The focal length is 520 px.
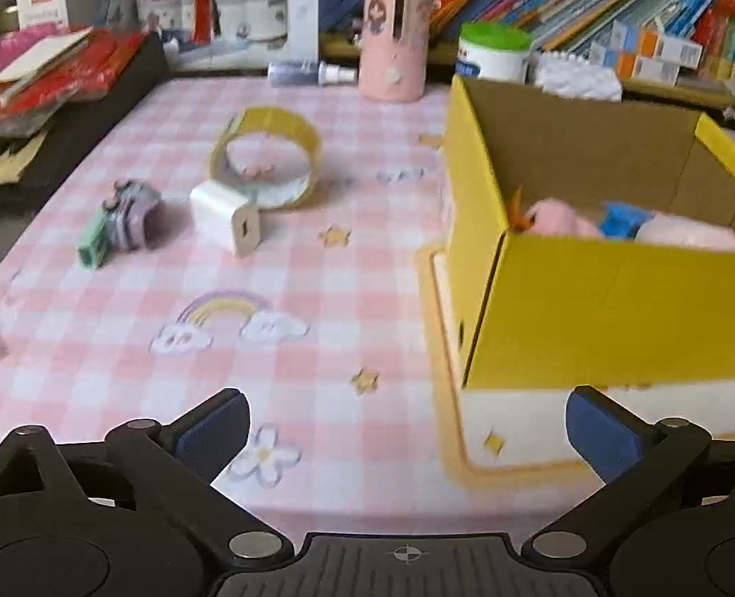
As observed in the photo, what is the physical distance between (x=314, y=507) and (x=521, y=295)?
0.150 m

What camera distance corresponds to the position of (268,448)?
0.274 metres

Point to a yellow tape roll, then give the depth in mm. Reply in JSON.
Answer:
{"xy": [265, 157], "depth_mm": 503}

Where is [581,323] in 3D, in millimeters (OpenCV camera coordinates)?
(114, 14, 263)

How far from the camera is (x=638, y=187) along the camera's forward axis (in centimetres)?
43.4

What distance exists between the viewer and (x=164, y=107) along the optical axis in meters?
0.601

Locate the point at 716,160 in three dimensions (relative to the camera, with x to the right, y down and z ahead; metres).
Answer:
(0.299, -0.116, 0.362)

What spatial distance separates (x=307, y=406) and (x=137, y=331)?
5.23 inches

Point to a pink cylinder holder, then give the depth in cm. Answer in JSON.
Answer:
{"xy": [392, 36], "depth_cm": 55.5}

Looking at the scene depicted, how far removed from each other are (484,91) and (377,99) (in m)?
0.263

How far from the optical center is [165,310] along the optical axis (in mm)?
346

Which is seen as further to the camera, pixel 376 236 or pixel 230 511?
pixel 376 236

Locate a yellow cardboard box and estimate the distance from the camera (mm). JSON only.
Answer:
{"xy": [629, 303], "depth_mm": 251}

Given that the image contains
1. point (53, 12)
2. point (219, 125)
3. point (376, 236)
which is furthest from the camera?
point (53, 12)

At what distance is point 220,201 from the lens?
37.0 cm

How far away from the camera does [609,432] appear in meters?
0.110

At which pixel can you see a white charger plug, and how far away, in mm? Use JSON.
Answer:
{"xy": [226, 213], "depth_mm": 364}

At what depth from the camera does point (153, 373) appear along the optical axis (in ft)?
1.005

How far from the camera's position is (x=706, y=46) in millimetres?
661

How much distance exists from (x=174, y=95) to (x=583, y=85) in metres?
0.549

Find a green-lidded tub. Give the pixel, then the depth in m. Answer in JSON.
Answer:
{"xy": [494, 54], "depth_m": 0.559}

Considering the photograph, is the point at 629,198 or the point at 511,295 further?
the point at 629,198
